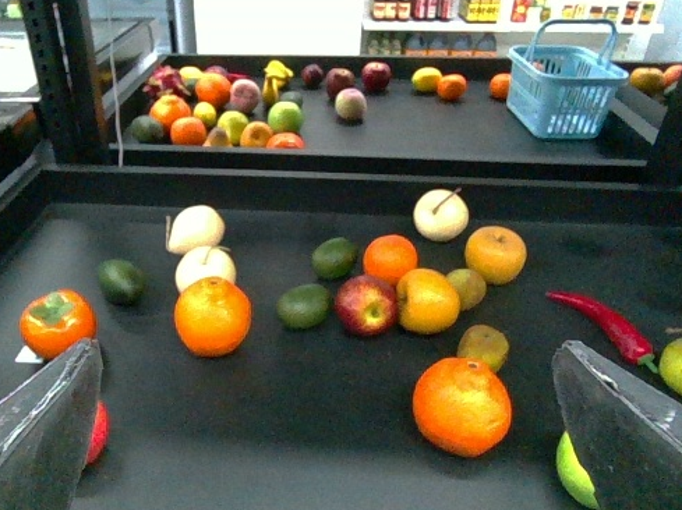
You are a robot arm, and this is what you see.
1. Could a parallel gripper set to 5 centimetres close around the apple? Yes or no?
No
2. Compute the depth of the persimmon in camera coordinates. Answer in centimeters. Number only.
67.8
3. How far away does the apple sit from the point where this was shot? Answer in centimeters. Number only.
71.1
